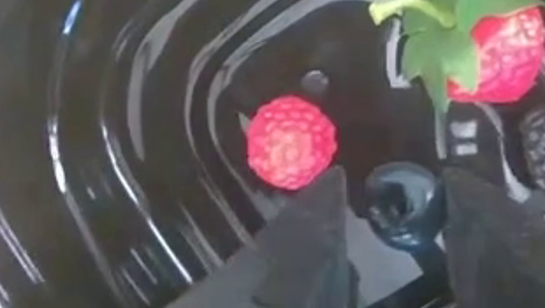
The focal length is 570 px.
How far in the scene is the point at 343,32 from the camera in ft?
0.470

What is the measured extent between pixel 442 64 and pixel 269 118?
0.045 meters

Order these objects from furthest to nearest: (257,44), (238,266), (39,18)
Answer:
(257,44) > (39,18) > (238,266)

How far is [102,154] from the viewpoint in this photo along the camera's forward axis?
15.2cm

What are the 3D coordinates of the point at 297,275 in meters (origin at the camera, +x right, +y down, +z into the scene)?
(0.003, 0.014, 0.069)

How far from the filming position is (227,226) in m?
0.162

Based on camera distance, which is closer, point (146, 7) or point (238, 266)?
point (238, 266)

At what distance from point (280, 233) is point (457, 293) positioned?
36 mm

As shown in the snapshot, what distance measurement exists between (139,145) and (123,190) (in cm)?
1.2

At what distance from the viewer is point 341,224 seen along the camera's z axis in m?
0.090

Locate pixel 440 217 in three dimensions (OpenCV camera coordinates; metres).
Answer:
(0.031, 0.012, 0.104)

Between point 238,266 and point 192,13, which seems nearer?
point 238,266

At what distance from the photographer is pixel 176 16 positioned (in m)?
0.146

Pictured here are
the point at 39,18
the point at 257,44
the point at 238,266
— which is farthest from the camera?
the point at 257,44

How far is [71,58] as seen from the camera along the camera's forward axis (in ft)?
0.459

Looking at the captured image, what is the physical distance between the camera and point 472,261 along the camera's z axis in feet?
0.286

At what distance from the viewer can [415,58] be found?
0.137 metres

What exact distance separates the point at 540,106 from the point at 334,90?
5.4 centimetres

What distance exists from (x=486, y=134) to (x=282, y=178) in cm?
5.3

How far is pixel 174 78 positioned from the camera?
150 mm

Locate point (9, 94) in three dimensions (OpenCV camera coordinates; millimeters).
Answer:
(-55, -13, 130)

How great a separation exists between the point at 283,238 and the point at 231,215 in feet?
0.274

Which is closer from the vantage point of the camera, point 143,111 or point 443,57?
point 443,57
